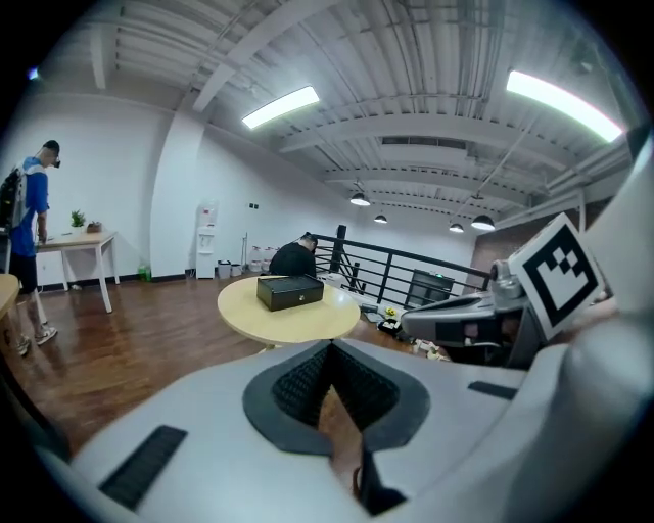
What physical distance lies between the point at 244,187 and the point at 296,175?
4.781 ft

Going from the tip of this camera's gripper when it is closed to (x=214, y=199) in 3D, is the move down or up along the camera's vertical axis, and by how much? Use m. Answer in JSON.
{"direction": "up", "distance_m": 1.151}

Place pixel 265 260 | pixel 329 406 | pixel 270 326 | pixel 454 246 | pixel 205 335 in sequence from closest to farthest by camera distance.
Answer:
pixel 270 326 → pixel 329 406 → pixel 205 335 → pixel 265 260 → pixel 454 246

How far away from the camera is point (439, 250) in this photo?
5305 mm

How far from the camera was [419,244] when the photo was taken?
5.59 m

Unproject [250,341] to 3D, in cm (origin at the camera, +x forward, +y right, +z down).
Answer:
(120.1, -69.8, 69.8)

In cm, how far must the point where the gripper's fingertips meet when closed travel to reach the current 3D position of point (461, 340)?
11.5

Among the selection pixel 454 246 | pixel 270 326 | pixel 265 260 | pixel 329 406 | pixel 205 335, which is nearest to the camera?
pixel 270 326

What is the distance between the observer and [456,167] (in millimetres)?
2045

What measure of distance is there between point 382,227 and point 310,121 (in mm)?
4804

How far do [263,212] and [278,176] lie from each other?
3.049 ft

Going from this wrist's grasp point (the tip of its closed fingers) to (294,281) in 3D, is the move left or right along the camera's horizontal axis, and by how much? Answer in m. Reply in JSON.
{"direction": "left", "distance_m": 0.155}

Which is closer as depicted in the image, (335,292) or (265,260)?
(335,292)

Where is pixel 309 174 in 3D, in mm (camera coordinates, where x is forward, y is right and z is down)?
(3834, -553, -2431)

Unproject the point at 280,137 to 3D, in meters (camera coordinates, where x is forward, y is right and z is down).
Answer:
(2.688, -1.050, -2.711)

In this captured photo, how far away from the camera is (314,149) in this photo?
10.066 feet

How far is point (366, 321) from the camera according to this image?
193.1cm

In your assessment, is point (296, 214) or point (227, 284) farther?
point (296, 214)

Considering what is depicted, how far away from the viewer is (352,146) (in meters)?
2.75

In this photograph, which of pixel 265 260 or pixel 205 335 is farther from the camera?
pixel 265 260

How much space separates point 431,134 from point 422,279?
534.2cm

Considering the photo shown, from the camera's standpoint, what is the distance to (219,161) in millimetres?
2028

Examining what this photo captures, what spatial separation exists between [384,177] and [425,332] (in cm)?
418.6

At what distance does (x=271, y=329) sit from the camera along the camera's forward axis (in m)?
0.41

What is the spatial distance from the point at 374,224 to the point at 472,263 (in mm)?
4314

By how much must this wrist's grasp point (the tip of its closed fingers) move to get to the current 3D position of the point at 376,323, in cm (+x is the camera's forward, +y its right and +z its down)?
(177.6, 60.3, 72.7)

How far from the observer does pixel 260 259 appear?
311.5cm
